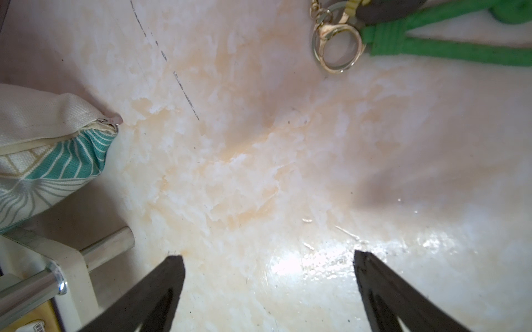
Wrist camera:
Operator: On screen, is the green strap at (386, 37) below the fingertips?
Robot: No.
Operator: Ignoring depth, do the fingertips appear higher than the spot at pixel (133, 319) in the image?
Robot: Yes.
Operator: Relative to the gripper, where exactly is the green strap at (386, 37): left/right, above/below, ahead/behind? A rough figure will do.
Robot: Right by 0.06 m, up by 0.10 m, forward by 0.05 m.
